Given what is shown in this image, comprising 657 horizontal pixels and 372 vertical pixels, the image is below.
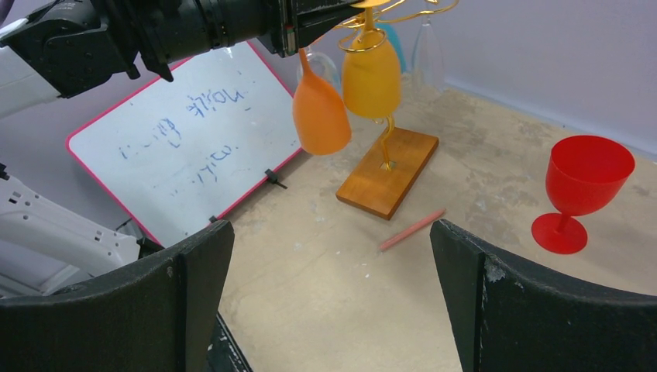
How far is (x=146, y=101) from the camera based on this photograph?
0.67 meters

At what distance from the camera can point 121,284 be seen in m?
0.08

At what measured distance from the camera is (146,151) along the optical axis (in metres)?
0.66

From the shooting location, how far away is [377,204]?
62.4 centimetres

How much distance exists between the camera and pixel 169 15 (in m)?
0.28

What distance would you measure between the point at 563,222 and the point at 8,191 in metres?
0.74

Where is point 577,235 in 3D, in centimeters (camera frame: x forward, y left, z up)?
(50.9, -37.1, -6.7)

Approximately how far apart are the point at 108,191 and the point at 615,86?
3.021 feet

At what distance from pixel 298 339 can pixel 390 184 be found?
1.048 feet

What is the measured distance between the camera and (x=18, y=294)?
70.4 centimetres

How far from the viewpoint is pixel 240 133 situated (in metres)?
0.72

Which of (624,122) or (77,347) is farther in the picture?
(624,122)

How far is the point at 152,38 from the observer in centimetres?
28.1

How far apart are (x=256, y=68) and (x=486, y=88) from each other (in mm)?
521

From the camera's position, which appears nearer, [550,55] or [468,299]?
[468,299]

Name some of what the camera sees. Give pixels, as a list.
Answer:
- orange glass (319, 116)

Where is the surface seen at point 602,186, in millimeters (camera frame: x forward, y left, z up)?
(379, -305, 6)

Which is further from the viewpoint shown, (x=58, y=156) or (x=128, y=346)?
(x=58, y=156)
